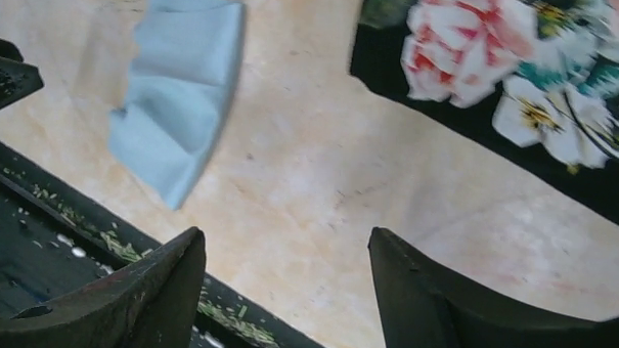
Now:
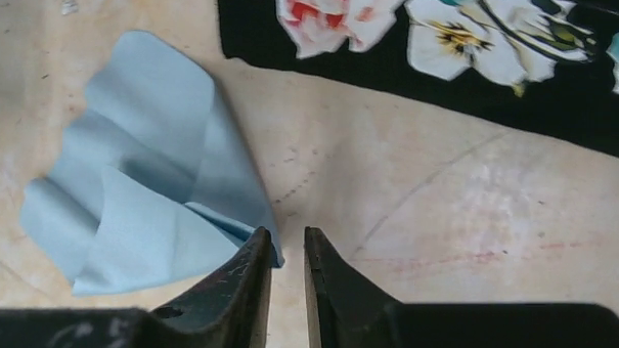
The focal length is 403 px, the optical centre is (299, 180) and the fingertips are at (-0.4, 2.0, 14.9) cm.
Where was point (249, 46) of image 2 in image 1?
[372, 75]
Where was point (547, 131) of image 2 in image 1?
[585, 203]
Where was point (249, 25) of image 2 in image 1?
[376, 58]
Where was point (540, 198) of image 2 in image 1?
[566, 248]
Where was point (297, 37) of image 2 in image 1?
[412, 81]
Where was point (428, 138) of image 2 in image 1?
[490, 179]
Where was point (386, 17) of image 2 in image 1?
[486, 86]
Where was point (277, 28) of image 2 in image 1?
[398, 68]
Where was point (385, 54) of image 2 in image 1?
[476, 113]
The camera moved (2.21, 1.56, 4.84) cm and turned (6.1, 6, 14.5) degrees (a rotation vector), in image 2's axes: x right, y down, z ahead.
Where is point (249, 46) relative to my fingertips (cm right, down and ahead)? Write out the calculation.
Same point in image 1: (372, 75)
Lens distortion: small
Corrected for the turn = (372, 75) rotated by (-6.1, -6, -14.5) degrees = (306, 111)
Shift in y = 111 - 46 = 65 px
Pixels from centre = 111 - 180 = -69 px
Depth = (focal length · move down - pixels from centre · move ahead) / shift = (403 · 1.56 - (-69) · 4.84) / 65 = (628.68 - (-333.96)) / 65 = 962.64 / 65 = 14.8 cm
Right of the camera = (x - centre x) · depth / focal length = (249 - 299) · 14.8 / 403 = -1.8 cm
Down from the camera = (y - centre y) · depth / focal length = (46 - 180) · 14.8 / 403 = -4.9 cm
Offset = (right, down, depth) - fingertips = (-1.8, -4.9, 14.8) - (-0.4, 2.0, 14.9) = (-1.4, -6.9, -0.1) cm
If I closed now, would that point be between the fingertips? no
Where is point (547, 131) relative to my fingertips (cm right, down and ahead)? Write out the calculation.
Same point in image 1: (585, 203)
Lens distortion: small
Corrected for the turn = (585, 203) rotated by (-6.1, -6, -14.5) degrees = (529, 180)
Shift in y = 180 - 131 = 49 px
Pixels from centre = 180 - 180 = 0 px
Depth = (focal length · move down - pixels from centre · move ahead) / shift = (403 · 1.56 - 0 · 4.84) / 49 = (628.68 - 0) / 49 = 628.68 / 49 = 12.8 cm
Right of the camera = (x - centre x) · depth / focal length = (547 - 299) · 12.8 / 403 = 7.9 cm
Down from the camera = (y - centre y) · depth / focal length = (131 - 180) · 12.8 / 403 = -1.6 cm
Offset = (right, down, depth) - fingertips = (7.9, -1.6, 12.8) - (-0.4, 2.0, 14.9) = (8.3, -3.6, -2.1) cm
If I closed now, would that point be between the fingertips? no
